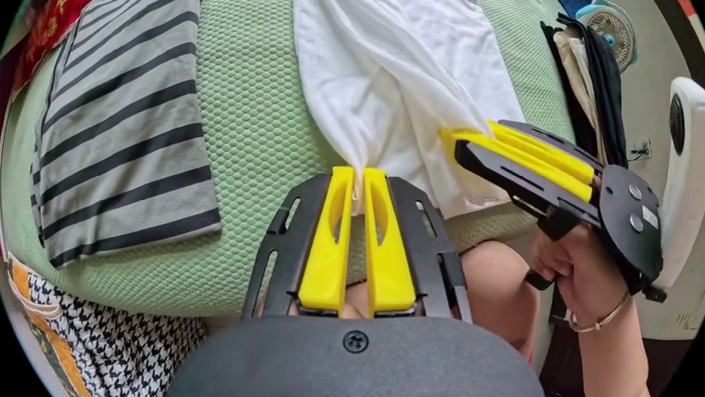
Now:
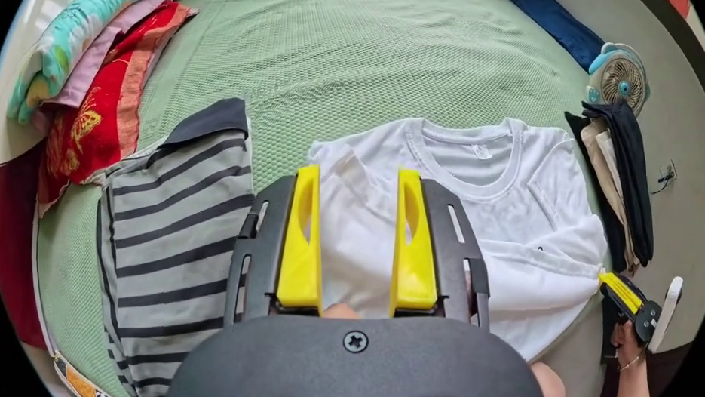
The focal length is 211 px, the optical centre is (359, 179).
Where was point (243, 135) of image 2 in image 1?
out of view
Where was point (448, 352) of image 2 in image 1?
on the gripper
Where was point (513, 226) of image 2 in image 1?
[469, 60]
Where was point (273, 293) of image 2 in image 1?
on the gripper
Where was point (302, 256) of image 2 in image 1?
moved
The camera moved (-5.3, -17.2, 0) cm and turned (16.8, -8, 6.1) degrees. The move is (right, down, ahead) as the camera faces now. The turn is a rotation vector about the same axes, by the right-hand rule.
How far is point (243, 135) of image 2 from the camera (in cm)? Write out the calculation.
In image 1: out of view, so can't triangulate
Depth by eye: about 22.1 cm
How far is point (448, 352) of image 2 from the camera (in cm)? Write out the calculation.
In image 1: it moves with the camera, so can't triangulate
Depth by eye: about 4.2 cm
